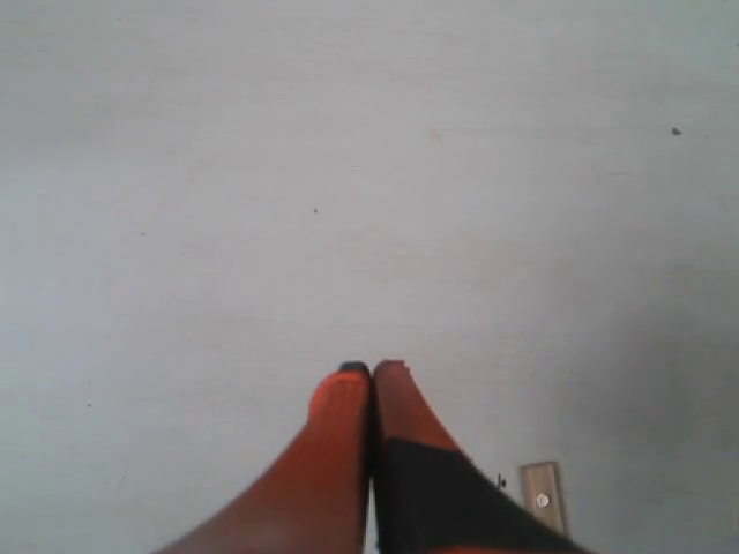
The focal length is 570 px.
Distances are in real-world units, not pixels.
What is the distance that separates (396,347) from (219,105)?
0.531ft

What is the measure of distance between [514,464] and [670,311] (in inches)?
5.02

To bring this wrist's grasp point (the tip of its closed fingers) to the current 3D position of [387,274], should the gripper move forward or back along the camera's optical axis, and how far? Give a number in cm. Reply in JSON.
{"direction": "forward", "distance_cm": 19.2}

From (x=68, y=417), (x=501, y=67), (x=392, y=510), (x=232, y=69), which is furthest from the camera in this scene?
(x=501, y=67)

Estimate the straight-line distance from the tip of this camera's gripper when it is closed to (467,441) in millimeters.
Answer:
211

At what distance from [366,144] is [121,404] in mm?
185

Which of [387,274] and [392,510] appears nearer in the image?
[392,510]

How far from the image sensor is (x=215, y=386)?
294 millimetres

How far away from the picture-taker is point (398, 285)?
31.2 cm

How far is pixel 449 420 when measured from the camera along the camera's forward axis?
0.310 metres

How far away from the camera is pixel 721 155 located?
346mm

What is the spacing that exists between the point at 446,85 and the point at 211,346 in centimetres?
19.3

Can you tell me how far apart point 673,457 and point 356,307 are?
201 mm

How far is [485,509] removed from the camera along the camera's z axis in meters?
0.068

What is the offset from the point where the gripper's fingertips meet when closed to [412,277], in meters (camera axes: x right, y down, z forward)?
(0.023, -0.017, 0.194)

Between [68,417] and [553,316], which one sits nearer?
[68,417]

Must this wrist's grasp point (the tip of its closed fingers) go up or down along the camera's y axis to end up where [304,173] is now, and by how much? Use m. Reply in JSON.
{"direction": "up", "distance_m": 0.074}

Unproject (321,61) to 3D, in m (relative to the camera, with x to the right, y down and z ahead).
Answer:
(-0.026, -0.105, 0.316)

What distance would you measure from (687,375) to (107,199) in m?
0.336

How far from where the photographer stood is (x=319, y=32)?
1.041 feet

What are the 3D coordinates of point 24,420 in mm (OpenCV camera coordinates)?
(-168, 83, 281)

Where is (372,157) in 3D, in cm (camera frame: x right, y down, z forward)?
(0.3, -5.2, 31.6)

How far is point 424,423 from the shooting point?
0.090 m

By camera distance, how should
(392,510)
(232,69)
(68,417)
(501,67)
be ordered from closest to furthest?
(392,510) < (68,417) < (232,69) < (501,67)

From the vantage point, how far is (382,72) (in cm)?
32.1

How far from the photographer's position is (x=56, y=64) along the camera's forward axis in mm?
297
